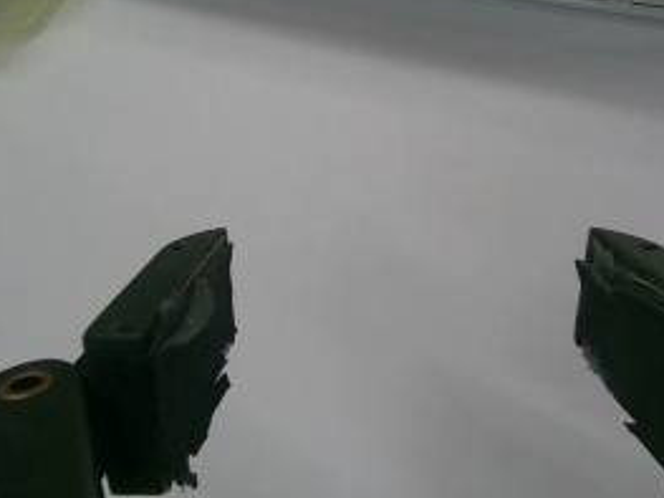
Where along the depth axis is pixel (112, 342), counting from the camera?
It's roughly 7.0 centimeters from the lens.

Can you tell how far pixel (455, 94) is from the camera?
Depth: 21.9 centimeters.

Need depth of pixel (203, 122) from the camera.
26.7 centimeters or so.

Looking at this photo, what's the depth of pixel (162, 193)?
Depth: 25.2 centimeters.

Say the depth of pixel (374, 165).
Somewhere near 21.6 centimeters.

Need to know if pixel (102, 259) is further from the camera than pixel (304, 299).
yes

